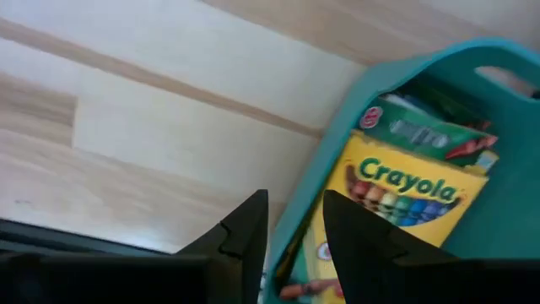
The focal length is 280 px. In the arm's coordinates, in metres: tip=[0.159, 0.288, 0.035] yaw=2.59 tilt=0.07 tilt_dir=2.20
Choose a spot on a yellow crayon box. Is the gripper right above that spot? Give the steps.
Yellow crayon box: at (396, 211)
Where the gripper would land: (284, 154)
Gap right in the image: about 0.047 m
Gap up in the image: about -0.014 m
Image right, in the arm's axes = (cos(yaw), sin(yaw)) = (cos(2.59), sin(2.59)) = (-0.852, 0.524)
Image up, in the arm's axes = (-sin(yaw), cos(yaw)) = (-0.524, -0.852)
Move = gap right * image right + gap up * image up = 0.047 * (-0.852, 0.524) + (-0.014) * (-0.524, -0.852) = (-0.033, 0.037) m
Target = tip + move = (0.159, 0.288) + (-0.033, 0.037) = (0.126, 0.325) m
Length of the move = sqrt((-0.033)^2 + 0.037^2) = 0.050 m
Lined up (within 0.02 m)? 0.050 >= 0.02, so no
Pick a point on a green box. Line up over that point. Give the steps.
Green box: at (422, 133)
Where the gripper would land: (284, 154)
Gap right in the image: about 0.058 m
Gap up in the image: about 0.020 m
Image right, in the arm's axes = (cos(yaw), sin(yaw)) = (cos(2.59), sin(2.59)) = (-0.852, 0.524)
Image up, in the arm's axes = (-sin(yaw), cos(yaw)) = (-0.524, -0.852)
Move = gap right * image right + gap up * image up = 0.058 * (-0.852, 0.524) + 0.020 * (-0.524, -0.852) = (-0.060, 0.013) m
Target = tip + move = (0.159, 0.288) + (-0.060, 0.013) = (0.099, 0.301) m
Length of the move = sqrt((-0.060)^2 + 0.013^2) = 0.061 m
Lined up before the move (within 0.02 m)? 0.061 >= 0.02, so no
